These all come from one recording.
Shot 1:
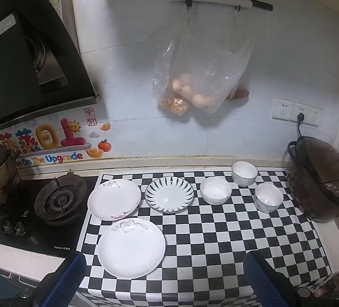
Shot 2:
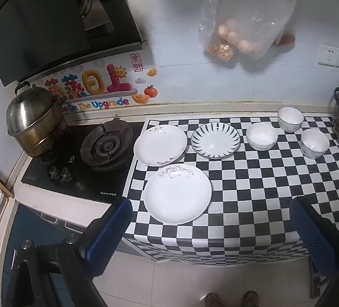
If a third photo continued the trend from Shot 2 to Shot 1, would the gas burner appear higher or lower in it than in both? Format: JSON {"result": "lower"}
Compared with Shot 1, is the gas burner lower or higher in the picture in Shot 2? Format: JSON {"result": "higher"}
